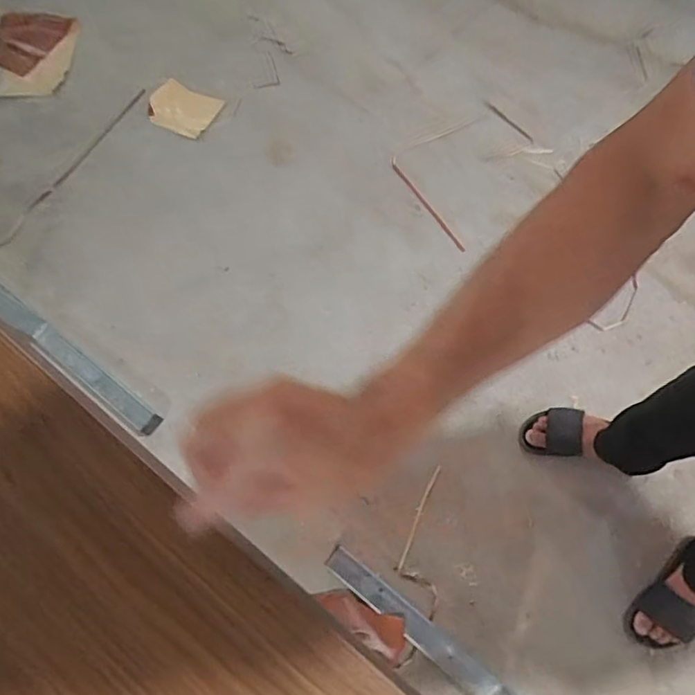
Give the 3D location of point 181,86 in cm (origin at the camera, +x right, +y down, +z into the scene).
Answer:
(-46.7, -73.5, 148.3)

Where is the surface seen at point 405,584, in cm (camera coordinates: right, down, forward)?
(11.9, 48.6, 107.9)

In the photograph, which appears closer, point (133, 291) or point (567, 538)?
point (567, 538)

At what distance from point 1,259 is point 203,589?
50.62 inches

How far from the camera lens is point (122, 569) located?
13.06 inches

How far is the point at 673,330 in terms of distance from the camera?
1229mm

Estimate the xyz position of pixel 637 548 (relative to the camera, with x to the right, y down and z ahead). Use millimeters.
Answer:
(605, 420, 1098)

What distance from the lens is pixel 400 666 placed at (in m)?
1.017

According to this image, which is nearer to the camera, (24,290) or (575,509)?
(575,509)

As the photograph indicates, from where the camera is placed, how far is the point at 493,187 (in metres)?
1.489

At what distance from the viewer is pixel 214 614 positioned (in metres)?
0.320

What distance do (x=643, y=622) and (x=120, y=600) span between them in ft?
3.458

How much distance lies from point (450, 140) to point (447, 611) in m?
1.224

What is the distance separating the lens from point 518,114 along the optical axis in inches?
63.74

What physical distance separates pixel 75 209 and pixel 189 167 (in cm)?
32.3

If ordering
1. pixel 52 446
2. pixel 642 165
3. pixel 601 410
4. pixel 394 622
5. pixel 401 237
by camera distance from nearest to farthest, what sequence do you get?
pixel 642 165
pixel 52 446
pixel 394 622
pixel 601 410
pixel 401 237

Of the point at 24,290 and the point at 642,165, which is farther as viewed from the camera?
the point at 24,290

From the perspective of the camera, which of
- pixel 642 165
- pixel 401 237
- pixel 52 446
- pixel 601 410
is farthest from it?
pixel 401 237

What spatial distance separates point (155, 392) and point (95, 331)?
22.0 cm

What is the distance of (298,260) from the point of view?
1387mm

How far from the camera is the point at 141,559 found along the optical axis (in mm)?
333

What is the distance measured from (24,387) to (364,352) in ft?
3.293

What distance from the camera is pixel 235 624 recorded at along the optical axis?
318 millimetres
